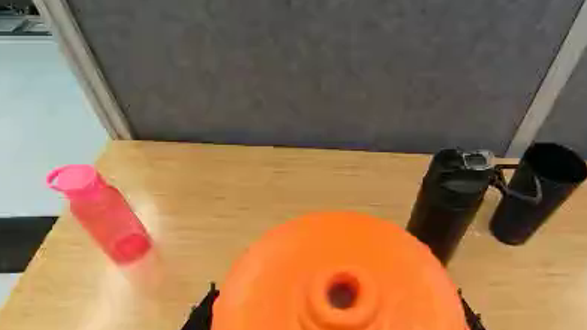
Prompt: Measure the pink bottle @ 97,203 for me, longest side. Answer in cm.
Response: ~17.8 centimeters

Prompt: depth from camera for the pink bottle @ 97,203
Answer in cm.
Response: ~48.9 centimeters

